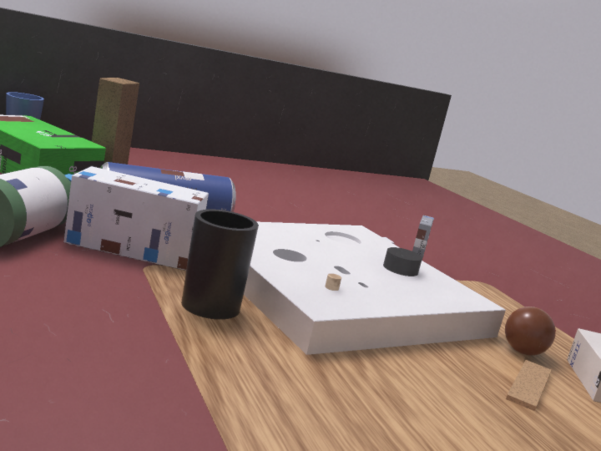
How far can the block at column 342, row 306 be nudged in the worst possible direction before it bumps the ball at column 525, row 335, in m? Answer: 0.007
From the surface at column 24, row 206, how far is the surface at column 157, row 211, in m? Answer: 0.103
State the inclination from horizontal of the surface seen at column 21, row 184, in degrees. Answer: 29
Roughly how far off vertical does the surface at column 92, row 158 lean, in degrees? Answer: 0
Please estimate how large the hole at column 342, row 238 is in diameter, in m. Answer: 0.038
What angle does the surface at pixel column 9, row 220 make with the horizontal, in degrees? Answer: 90
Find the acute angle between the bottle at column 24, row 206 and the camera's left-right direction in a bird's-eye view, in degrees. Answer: 75
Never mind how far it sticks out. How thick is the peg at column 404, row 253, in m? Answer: 0.033
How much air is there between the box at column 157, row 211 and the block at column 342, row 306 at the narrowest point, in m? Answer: 0.007
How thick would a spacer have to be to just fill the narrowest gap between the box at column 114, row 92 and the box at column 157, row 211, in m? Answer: 0.173
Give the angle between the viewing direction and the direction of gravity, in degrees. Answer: 74
